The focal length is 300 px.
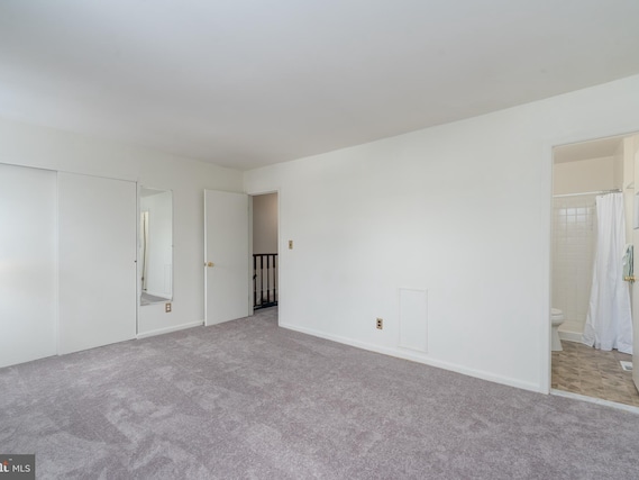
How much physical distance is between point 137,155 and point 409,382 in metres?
4.07

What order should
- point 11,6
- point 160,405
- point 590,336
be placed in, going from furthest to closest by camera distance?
1. point 590,336
2. point 160,405
3. point 11,6

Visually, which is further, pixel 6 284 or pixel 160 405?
pixel 6 284

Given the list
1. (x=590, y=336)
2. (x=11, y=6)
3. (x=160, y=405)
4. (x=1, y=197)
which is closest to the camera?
(x=11, y=6)

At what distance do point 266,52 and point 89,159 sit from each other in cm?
281

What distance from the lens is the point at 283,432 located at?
77.6 inches

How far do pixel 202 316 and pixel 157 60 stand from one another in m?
3.53

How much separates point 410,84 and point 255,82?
115 centimetres

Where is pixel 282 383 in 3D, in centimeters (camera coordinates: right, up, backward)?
(-33, -126, -264)

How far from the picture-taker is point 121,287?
372 centimetres

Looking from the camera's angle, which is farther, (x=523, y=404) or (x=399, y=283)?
(x=399, y=283)

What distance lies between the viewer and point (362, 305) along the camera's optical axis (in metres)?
3.63

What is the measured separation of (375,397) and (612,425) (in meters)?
1.57

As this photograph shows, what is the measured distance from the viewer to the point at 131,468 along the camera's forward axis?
1650 mm

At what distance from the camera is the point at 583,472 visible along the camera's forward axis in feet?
5.38

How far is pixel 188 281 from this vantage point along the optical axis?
4360 millimetres

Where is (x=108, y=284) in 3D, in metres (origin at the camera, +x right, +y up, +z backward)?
(-2.53, -0.54, -3.61)

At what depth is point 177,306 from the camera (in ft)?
13.9

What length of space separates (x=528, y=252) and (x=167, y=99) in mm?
3273

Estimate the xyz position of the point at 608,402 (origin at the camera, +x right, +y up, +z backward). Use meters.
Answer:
(2.19, -1.24, -2.32)

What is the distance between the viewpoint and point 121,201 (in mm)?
3726

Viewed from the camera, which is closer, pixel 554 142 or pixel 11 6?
pixel 11 6

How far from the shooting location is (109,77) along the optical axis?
2.14m
